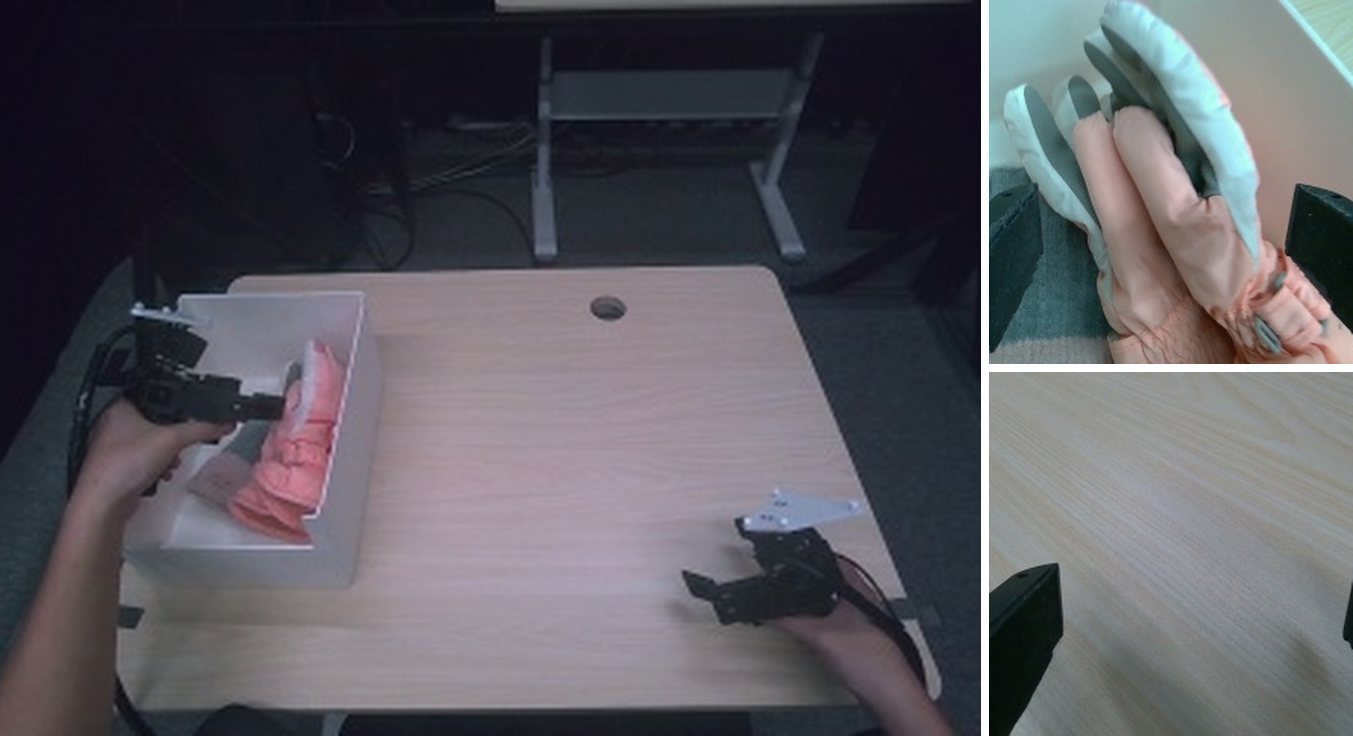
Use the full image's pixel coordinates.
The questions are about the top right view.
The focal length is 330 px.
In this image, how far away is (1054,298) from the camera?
186mm

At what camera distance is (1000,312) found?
0.227 feet

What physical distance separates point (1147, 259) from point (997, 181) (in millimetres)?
113

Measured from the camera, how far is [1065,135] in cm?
17.1

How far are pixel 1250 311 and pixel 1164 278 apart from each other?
40 millimetres

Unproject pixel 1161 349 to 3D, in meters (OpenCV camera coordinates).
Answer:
(-0.005, 0.079, 0.155)

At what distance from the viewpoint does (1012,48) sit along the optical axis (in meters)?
0.186

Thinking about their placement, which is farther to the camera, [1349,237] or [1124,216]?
[1124,216]

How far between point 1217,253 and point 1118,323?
63 mm

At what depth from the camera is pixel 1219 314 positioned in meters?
0.143

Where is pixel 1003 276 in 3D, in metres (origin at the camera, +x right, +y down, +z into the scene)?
(-0.038, 0.021, 0.070)

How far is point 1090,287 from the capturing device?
0.194 m

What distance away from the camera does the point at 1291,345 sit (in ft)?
0.468

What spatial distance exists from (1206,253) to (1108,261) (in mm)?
52

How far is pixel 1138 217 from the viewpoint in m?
0.153

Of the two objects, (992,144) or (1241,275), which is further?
(992,144)

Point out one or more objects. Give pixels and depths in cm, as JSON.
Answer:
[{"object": "grey knitted cloth", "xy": [1065, 279], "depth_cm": 19.1}]
